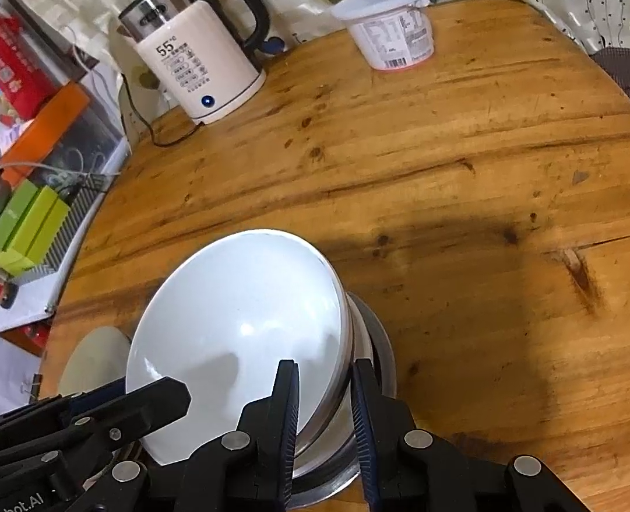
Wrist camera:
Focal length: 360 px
Operator: what is distance between the surface at (333,333) and the surface at (358,153)
Answer in centimetres. A rough figure will do. Tell me briefly.
Robot: It comes to 22 centimeters.
Operator: Please compute the straight-line distance between the surface at (291,275) and the surface at (598,85). Answer in centimetres. A rough figure will do. Tell me briefly.
Robot: 35 centimeters or so.
Operator: Straight-line distance, the surface at (211,396) to the surface at (373,20) in centimetres? A rough figure will do. Tell me briefly.
Robot: Roughly 38 centimeters.
Operator: Find the depth of the surface at (211,396). Answer in centimetres. A rough figure will do. Tell me briefly.
Robot: Looks like 16 centimeters.
